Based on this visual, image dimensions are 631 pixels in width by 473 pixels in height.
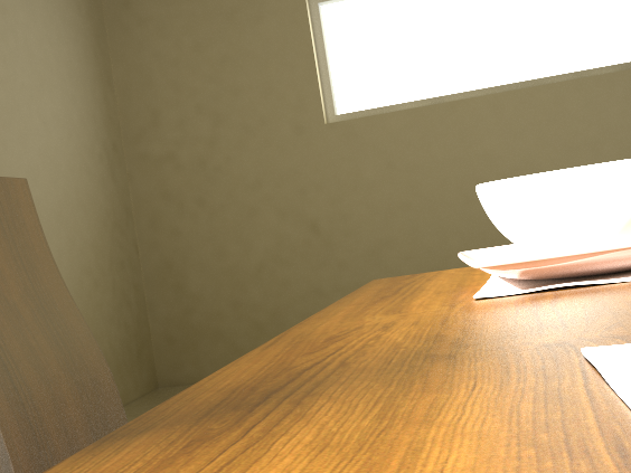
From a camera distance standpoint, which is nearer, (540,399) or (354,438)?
(354,438)

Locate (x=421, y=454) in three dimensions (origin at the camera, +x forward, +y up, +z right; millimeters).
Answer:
(386, -83, 40)

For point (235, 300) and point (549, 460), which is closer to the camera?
point (549, 460)

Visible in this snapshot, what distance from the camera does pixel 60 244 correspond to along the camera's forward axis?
17.7 ft

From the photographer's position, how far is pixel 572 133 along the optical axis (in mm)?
5998

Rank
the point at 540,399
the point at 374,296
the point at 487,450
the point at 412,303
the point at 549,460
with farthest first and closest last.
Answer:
the point at 374,296 > the point at 412,303 > the point at 540,399 > the point at 487,450 > the point at 549,460

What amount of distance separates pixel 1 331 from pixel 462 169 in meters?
5.15

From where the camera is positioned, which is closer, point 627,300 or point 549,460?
point 549,460

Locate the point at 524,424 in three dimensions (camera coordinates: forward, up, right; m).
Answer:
(0.41, -0.08, 0.08)

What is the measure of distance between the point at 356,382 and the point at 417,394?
70mm

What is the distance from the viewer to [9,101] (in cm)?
503

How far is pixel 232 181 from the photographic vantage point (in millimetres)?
6397

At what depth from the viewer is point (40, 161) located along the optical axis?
5.29 metres

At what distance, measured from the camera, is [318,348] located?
772mm

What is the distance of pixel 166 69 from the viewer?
6.45 metres

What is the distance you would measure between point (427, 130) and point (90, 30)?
2238 millimetres

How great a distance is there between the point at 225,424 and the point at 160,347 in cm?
614

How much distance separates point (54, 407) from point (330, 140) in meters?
5.16

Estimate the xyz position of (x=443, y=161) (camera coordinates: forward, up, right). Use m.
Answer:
(6.14, 0.46, 0.78)

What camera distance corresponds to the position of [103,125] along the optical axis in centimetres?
624

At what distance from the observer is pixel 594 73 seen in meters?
6.05

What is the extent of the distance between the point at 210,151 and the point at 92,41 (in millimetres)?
1040

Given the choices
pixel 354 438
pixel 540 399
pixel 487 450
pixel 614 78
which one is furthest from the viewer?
pixel 614 78
